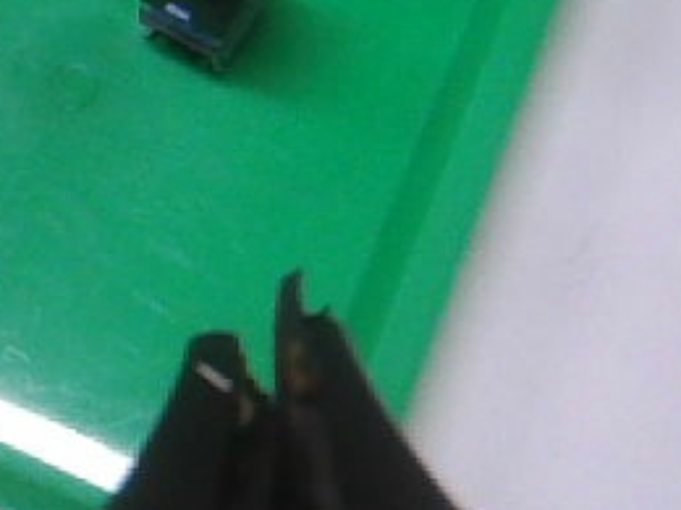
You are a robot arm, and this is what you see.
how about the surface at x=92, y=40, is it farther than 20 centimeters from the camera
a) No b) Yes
b) Yes
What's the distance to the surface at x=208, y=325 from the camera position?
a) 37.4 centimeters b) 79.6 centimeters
a) 37.4 centimeters
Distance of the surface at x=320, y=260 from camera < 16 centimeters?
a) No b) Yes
a) No
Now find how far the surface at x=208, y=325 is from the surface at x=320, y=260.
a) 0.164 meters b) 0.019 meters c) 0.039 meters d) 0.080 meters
c) 0.039 meters
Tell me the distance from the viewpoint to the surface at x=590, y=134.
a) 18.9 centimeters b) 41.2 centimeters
b) 41.2 centimeters
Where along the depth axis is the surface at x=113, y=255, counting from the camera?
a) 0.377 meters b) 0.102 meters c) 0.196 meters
a) 0.377 meters
